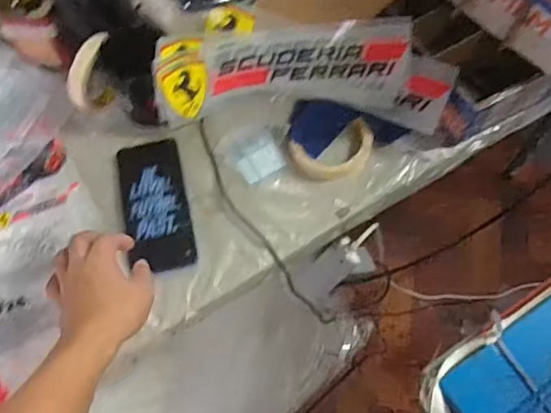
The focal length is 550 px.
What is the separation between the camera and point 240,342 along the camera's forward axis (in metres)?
0.84

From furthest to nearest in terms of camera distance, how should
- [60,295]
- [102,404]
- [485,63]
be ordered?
1. [102,404]
2. [485,63]
3. [60,295]

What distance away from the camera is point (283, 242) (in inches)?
24.38

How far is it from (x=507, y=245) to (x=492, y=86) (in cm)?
93.7

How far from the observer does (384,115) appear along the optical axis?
648mm

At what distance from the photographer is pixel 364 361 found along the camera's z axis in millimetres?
1290

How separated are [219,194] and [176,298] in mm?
132

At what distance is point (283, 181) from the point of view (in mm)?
658

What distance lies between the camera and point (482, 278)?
4.354 feet

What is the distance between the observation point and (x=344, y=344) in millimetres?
1290

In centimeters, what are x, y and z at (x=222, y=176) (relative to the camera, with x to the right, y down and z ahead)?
(-6.4, -3.7, 66.0)

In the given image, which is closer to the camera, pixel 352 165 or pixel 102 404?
pixel 352 165

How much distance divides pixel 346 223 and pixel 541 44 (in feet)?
0.93

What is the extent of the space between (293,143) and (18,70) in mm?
389

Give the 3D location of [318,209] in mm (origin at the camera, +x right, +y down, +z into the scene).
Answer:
(50, 3, 641)

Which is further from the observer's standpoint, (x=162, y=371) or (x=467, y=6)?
(x=162, y=371)

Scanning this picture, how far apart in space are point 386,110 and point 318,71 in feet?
0.33

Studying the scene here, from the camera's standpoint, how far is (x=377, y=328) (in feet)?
4.31

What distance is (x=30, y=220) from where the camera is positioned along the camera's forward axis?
0.64 m

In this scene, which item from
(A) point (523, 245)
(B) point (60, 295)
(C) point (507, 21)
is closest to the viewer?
(B) point (60, 295)

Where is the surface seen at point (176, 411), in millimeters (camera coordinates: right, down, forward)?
(-151, 314, 842)

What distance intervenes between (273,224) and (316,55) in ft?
0.72

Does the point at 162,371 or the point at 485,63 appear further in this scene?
the point at 162,371
